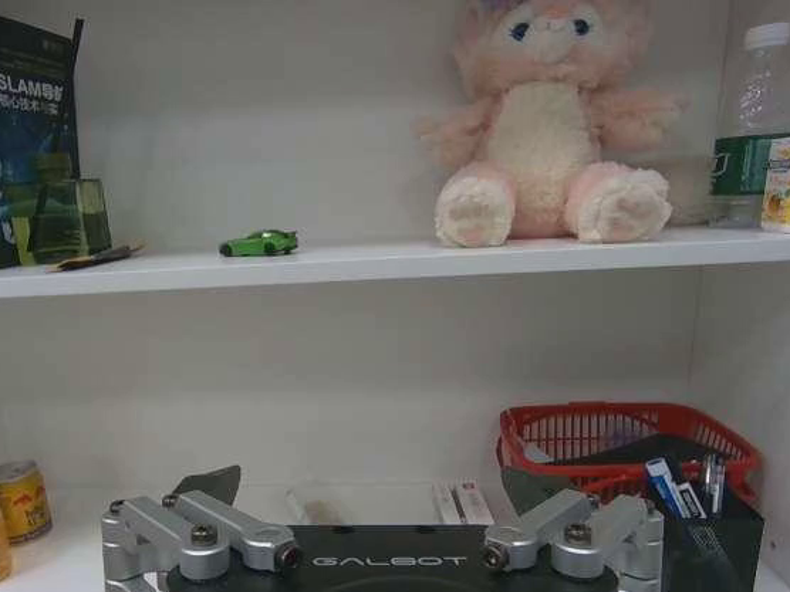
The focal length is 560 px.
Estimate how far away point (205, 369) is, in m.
0.769
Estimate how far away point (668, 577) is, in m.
0.509
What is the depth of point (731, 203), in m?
0.535
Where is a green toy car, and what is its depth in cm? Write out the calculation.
Location: (259, 244)
Opposite edges: (220, 244), (297, 241)
Size in the image = sqrt((297 - 220)**2 + (244 - 241)**2) = 77 px
Actual size ~ 7.9 cm
Distance = focal length * actual size / size in the image = 560 * 7.9 / 77 = 57.5 cm
